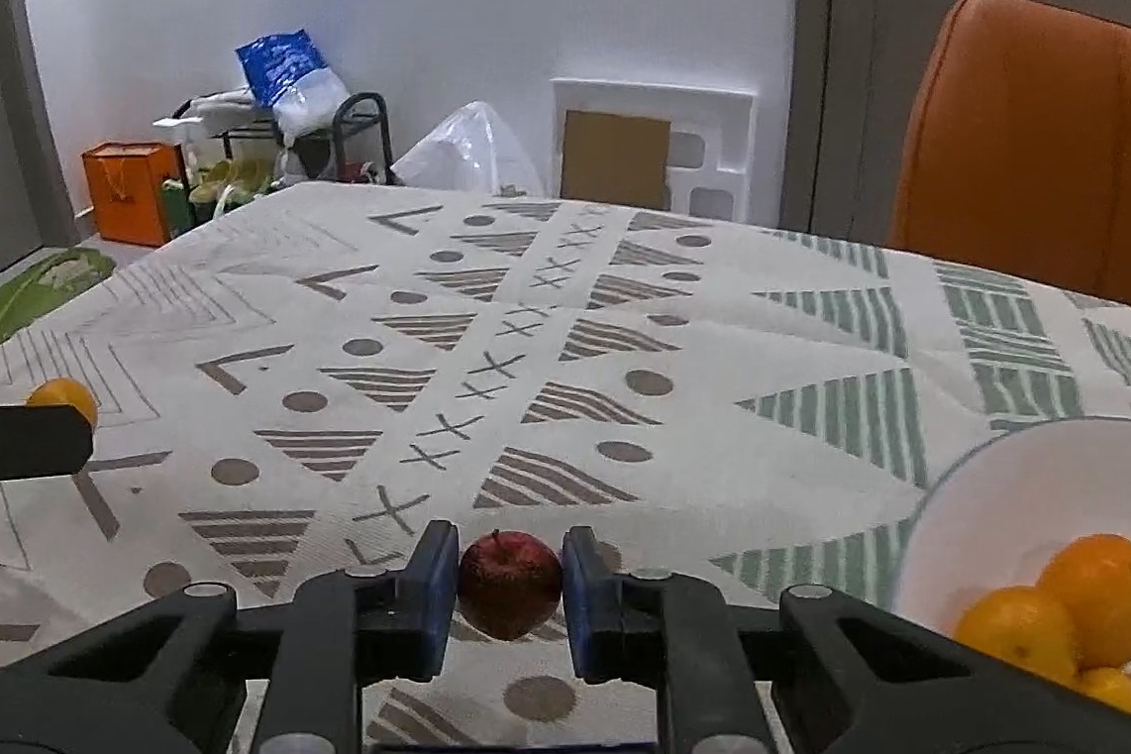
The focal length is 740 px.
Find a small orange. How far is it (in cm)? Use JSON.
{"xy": [1025, 627], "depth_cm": 13.5}
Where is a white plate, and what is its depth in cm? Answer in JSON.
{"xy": [953, 542], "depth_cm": 17.1}
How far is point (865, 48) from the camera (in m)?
1.314
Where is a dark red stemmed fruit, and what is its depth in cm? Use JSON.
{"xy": [507, 587], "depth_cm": 11.9}
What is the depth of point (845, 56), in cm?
134.2
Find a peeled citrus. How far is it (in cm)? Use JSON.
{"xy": [61, 390], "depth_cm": 18.2}
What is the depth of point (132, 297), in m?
0.385
